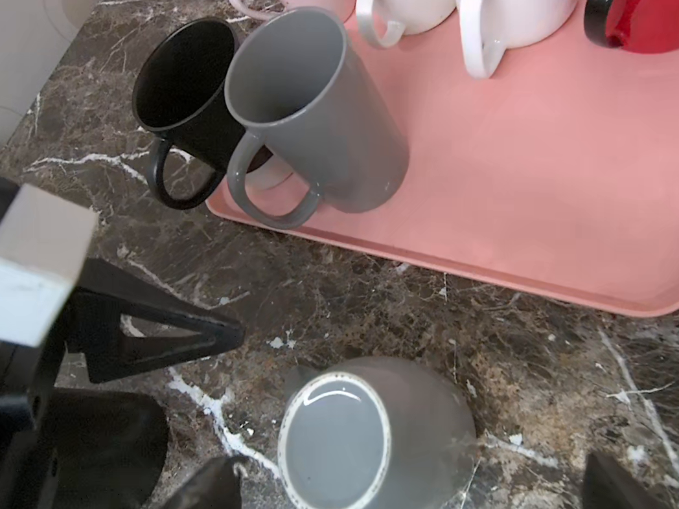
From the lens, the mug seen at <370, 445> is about 177 millimeters away.
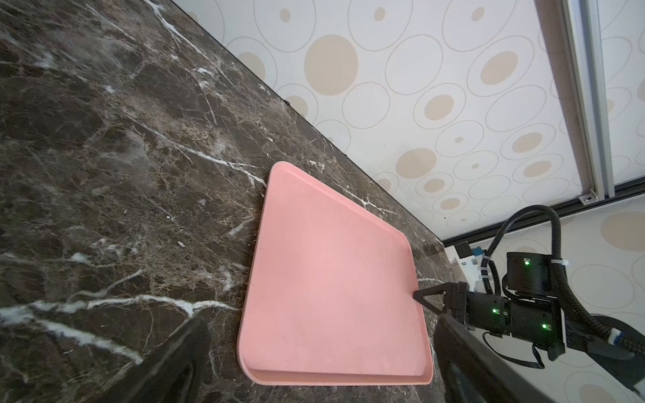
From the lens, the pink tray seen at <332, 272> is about 351 millimeters away.
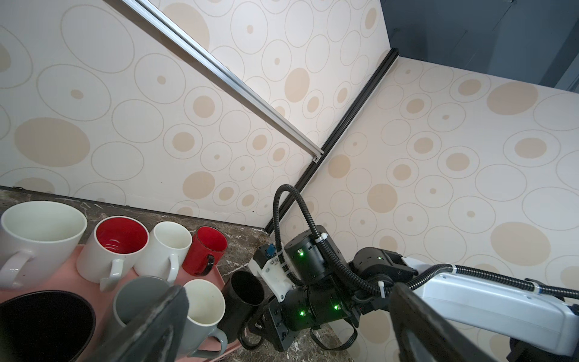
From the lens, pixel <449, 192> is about 645 millimeters away.
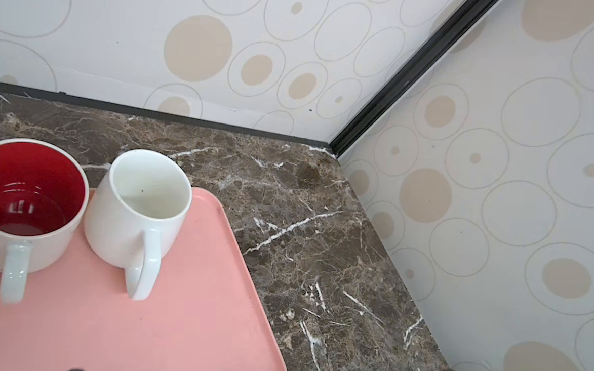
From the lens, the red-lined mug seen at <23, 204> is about 286 millimeters away.
